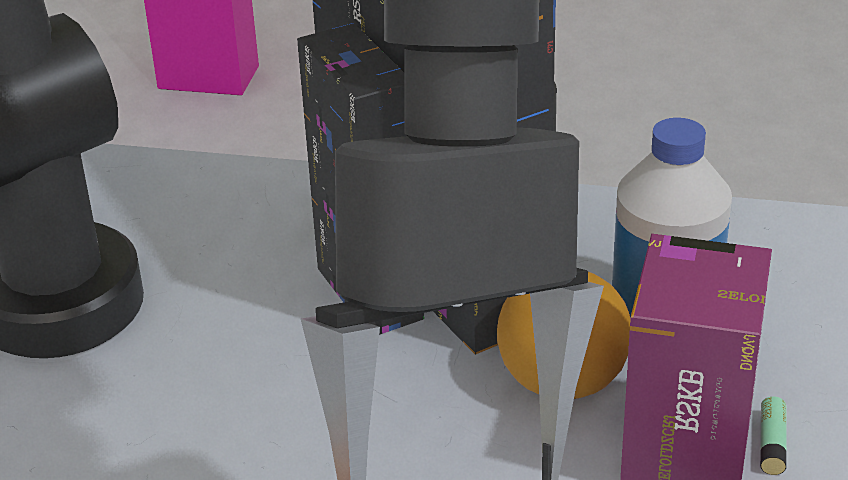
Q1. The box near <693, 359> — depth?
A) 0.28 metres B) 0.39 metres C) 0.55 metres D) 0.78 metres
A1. D

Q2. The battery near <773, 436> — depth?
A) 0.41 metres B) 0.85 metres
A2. B

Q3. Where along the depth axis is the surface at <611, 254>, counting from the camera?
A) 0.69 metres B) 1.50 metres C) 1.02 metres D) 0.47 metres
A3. C

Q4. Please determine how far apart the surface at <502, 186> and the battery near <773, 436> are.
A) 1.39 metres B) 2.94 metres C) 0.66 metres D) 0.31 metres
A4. D

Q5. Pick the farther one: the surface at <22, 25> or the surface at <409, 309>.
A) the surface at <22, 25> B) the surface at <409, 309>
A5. A

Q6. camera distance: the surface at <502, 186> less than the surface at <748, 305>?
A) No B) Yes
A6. B

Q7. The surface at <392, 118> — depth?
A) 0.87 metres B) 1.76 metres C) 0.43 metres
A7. A

